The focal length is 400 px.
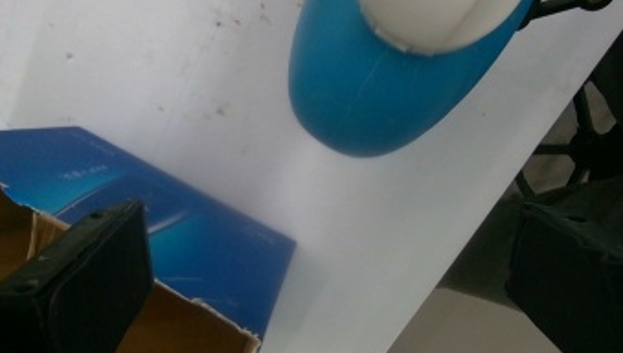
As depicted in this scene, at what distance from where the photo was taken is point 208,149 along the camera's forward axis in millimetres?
374

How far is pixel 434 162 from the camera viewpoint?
363 mm

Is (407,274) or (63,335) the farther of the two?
(407,274)

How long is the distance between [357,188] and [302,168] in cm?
5.4

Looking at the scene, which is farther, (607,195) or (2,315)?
(607,195)

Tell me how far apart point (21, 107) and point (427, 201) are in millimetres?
406

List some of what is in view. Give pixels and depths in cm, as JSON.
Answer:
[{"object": "bottle", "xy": [366, 87], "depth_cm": 10.8}, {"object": "box", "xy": [173, 236], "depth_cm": 27.8}]

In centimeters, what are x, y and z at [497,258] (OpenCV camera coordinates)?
(22.8, 10.1, 50.1)

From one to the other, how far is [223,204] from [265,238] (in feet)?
0.180

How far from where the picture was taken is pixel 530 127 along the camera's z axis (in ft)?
1.154

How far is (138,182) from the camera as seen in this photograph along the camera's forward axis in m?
0.327

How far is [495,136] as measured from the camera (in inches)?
13.98

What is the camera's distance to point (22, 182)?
24.1 centimetres

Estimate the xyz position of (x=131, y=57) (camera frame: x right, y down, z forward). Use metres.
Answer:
(-0.168, -0.111, 0.363)

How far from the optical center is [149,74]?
1.195 ft

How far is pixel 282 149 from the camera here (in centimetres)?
37.0

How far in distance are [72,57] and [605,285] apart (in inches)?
16.78

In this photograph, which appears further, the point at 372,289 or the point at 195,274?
the point at 372,289
